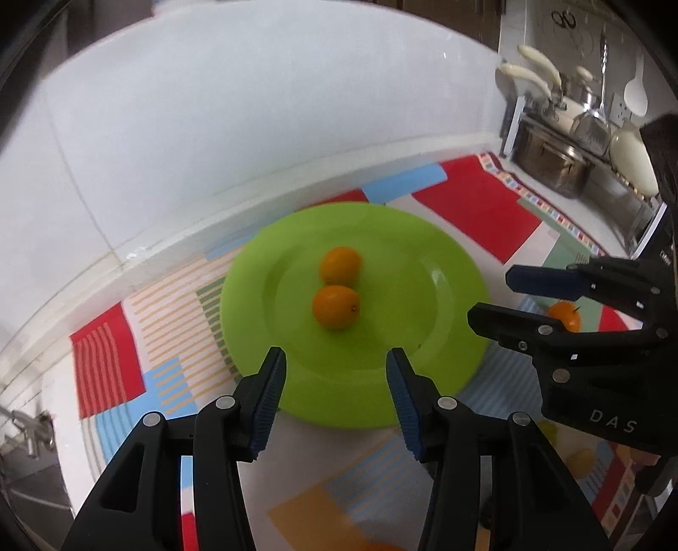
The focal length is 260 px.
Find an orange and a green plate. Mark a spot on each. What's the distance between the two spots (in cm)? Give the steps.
Orange: at (335, 303), depth ≈ 18.1 cm
Green plate: at (420, 284), depth ≈ 21.9 cm
Difference across the image ≈ 7.5 cm
Depth difference = 21.9 − 18.1 = 3.8 cm
Total distance = √(difference across the image² + depth difference²) = √(7.5² + 3.8²) = 8.4 cm
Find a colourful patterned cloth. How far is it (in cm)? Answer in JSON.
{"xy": [321, 488], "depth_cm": 12.6}
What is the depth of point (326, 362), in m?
0.18
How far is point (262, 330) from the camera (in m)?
0.18
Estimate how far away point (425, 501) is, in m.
0.12
